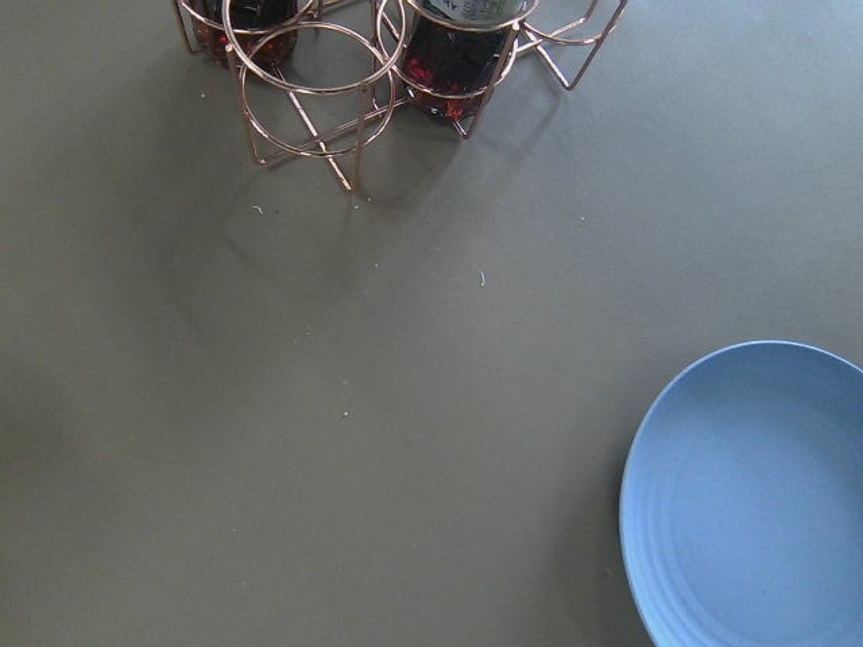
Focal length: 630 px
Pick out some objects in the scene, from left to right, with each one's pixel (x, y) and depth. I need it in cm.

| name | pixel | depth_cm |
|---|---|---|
| dark glass jar | [442, 59] | 34.3 |
| copper wire rack | [567, 51] | 41.7 |
| blue bowl | [742, 496] | 36.2 |

